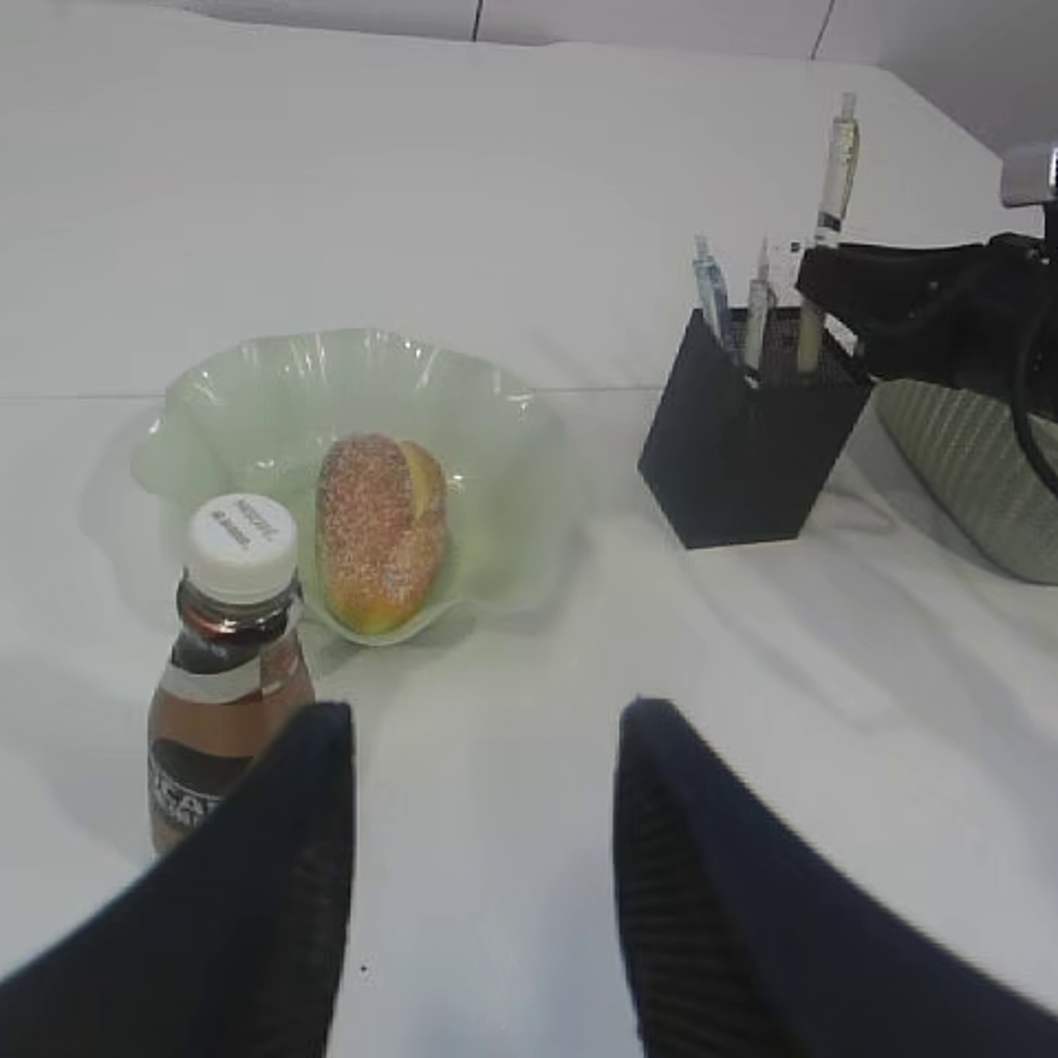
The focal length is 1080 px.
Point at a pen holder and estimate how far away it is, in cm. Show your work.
Pixel: (741, 446)
Opposite edges: (707, 546), (797, 311)
Apparent span = √((797 - 707)² + (546 - 311)²) = 252 px
True span ≈ 13.4 cm
Depth = focal length × true span / apparent span = 1080 × 13.4 / 252 = 57.4 cm
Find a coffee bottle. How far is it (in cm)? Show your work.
Pixel: (236, 682)
Opposite edges: (168, 664), (311, 695)
Apparent span = √((311 - 168)² + (695 - 664)²) = 146 px
True span ≈ 4.7 cm
Depth = focal length × true span / apparent span = 1080 × 4.7 / 146 = 34.8 cm
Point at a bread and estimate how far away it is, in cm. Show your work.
Pixel: (380, 534)
Opposite edges: (316, 534), (446, 534)
Apparent span = 446 - 316 = 130 px
True span ≈ 5.9 cm
Depth = focal length × true span / apparent span = 1080 × 5.9 / 130 = 49.0 cm
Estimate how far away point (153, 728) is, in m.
0.359
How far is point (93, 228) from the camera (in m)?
0.738
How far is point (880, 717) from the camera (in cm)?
52.1
